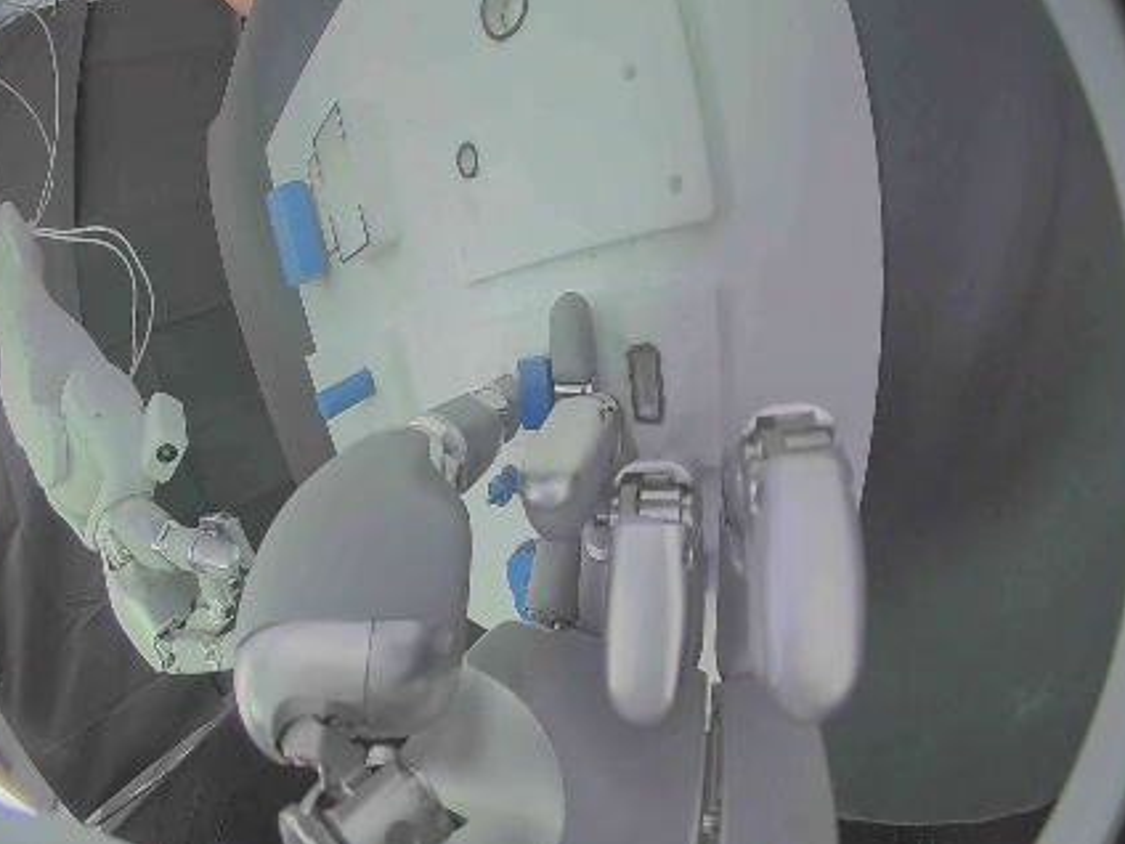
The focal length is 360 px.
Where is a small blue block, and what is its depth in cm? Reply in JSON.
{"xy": [293, 216], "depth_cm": 21.4}
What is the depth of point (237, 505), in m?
0.92
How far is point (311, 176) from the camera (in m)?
0.20
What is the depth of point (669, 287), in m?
0.11
